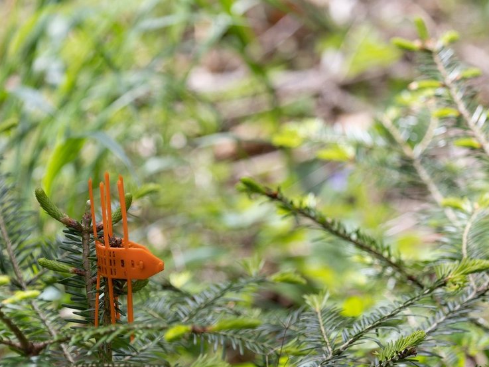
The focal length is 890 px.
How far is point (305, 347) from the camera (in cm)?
52.8
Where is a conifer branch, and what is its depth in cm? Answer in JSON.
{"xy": [480, 131], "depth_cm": 63.5}
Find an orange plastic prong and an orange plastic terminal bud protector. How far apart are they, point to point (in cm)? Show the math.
Orange plastic prong: at (95, 243), depth ~ 46.1 cm
Orange plastic terminal bud protector: at (117, 251), depth ~ 44.7 cm
Difference across the image ~ 1.3 cm
Depth difference = 46.1 - 44.7 = 1.4 cm
Total distance = sqrt(difference across the image**2 + depth difference**2) = sqrt(1.3**2 + 1.4**2) = 1.9 cm
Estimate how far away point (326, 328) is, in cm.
52.8
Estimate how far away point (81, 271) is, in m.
0.461
